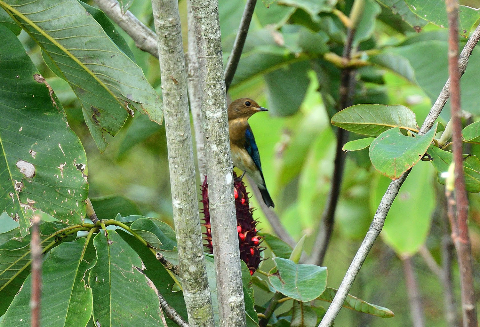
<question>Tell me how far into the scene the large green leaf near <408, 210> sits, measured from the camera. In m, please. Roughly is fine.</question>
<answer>About 1.08 m</answer>
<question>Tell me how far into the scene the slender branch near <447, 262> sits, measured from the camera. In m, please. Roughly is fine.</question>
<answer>About 1.13 m</answer>
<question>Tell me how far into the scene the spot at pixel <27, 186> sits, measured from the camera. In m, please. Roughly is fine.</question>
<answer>About 0.67 m</answer>
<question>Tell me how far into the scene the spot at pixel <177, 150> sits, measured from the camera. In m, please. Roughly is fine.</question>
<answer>About 0.63 m</answer>
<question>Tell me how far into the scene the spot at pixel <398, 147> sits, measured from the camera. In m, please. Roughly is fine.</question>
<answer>About 0.64 m</answer>
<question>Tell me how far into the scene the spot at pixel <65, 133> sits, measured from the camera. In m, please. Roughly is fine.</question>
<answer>About 0.68 m</answer>
